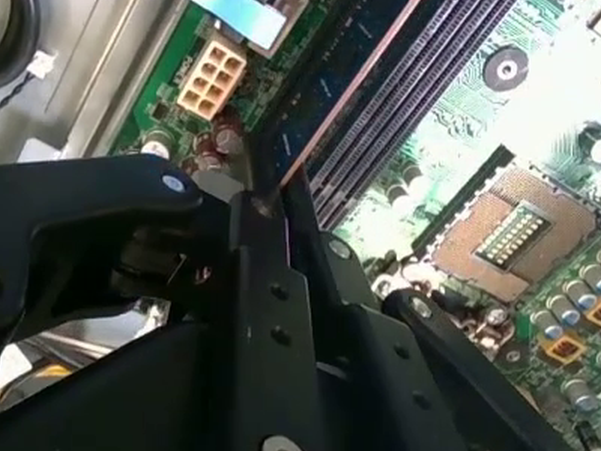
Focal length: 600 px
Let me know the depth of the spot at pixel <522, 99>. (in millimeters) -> 165
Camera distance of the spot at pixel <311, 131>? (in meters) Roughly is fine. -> 0.13
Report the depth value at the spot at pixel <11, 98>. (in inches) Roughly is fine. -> 6
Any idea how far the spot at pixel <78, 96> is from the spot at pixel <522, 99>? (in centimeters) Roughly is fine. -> 12
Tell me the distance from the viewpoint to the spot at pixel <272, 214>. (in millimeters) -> 122
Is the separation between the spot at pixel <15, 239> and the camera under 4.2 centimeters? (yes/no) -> No
